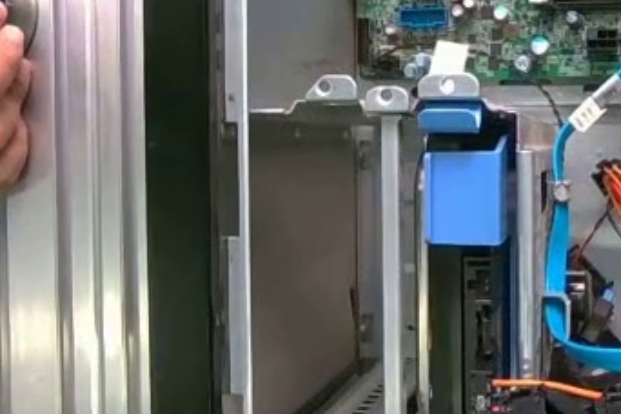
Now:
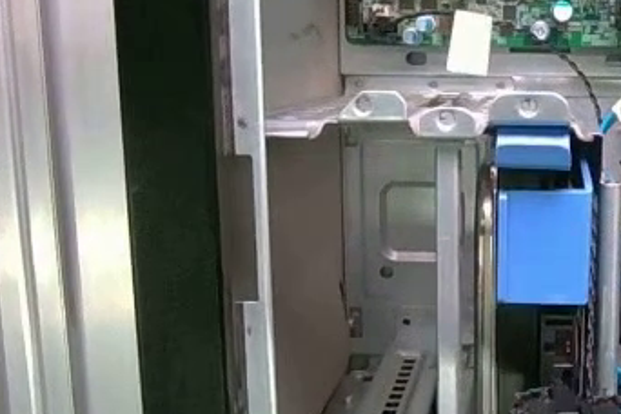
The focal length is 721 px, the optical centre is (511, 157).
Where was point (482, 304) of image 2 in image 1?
[419, 250]
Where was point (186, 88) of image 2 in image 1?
[189, 69]
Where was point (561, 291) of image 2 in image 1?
[476, 234]
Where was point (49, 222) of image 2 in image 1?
[117, 239]
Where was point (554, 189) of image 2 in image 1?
[470, 151]
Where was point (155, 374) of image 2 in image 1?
[158, 291]
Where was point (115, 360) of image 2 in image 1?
hidden
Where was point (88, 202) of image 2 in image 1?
hidden
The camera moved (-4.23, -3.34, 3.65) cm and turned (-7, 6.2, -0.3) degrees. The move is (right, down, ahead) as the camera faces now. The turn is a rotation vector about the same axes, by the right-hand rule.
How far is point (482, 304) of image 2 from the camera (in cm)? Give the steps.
In image 1: (419, 250)
Lens distortion: small
Corrected for the turn = (419, 250) rotated by (7, -6.2, 0.3) degrees = (339, 162)
Shift in x = 339 - 482 = -143 px
Pixels from centre = 339 - 511 = -172 px
Depth = (focal length * move right - pixels from centre * move ahead) / shift = (721 * (-4.23) - (-172) * 3.65) / (-143) = (-3049.83 - (-627.8)) / (-143) = -2422.03 / (-143) = 16.9 cm
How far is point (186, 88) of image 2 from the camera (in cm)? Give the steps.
In image 1: (189, 69)
Lens distortion: small
Corrected for the turn = (189, 69) rotated by (7, -6.2, 0.3) degrees = (82, -32)
Shift in y = -32 - 88 = -120 px
Pixels from centre = -32 - 157 = -189 px
Depth = (focal length * move down - pixels from centre * move ahead) / shift = (721 * (-3.34) - (-189) * 3.65) / (-120) = (-2408.14 - (-689.85)) / (-120) = -1718.29 / (-120) = 14.3 cm
